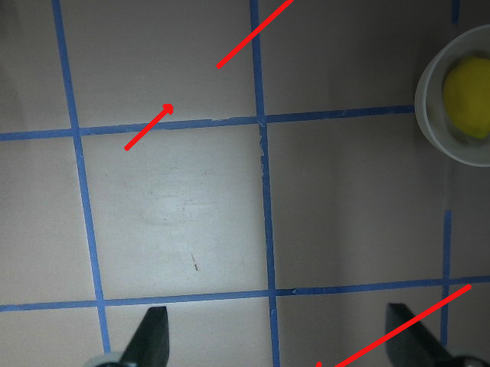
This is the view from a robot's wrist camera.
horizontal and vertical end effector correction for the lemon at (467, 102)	23.3 cm right; 12.2 cm up.
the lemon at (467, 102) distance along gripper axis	25.4 cm.
